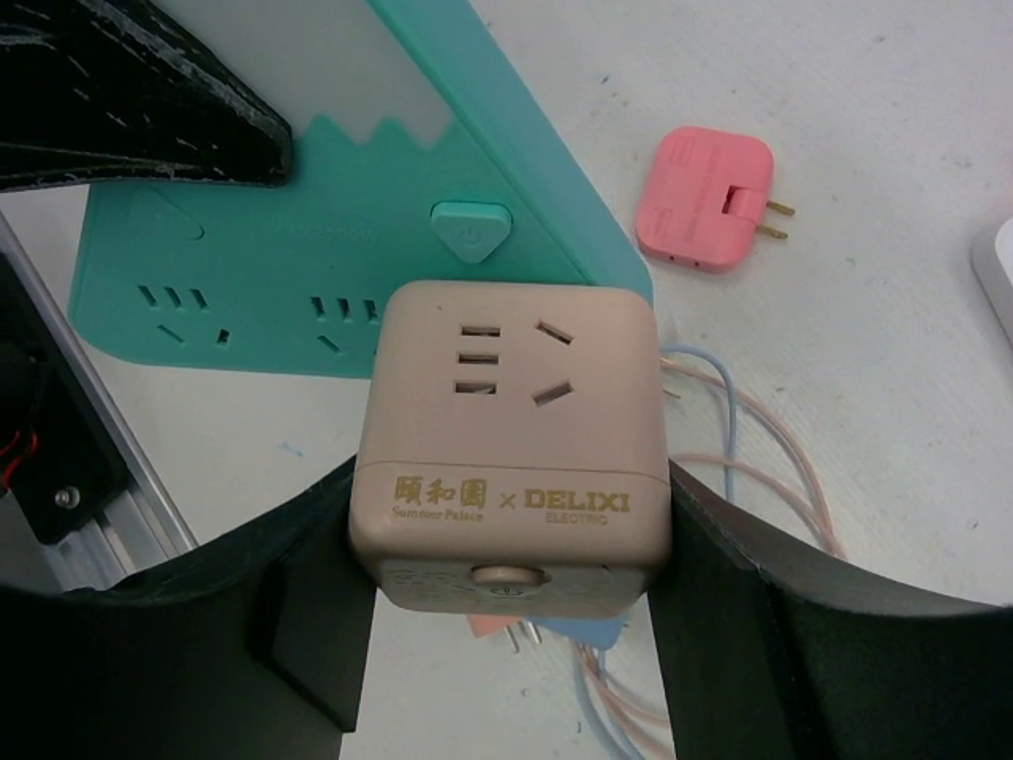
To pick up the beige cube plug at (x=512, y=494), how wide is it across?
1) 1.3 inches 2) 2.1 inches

2)

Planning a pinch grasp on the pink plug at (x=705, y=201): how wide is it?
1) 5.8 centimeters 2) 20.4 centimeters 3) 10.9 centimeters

1)

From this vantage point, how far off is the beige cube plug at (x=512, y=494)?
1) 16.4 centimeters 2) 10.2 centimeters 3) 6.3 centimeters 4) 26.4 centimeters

2)

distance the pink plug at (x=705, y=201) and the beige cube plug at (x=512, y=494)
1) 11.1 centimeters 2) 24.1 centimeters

2)

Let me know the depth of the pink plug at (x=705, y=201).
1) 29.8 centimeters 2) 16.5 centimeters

1)

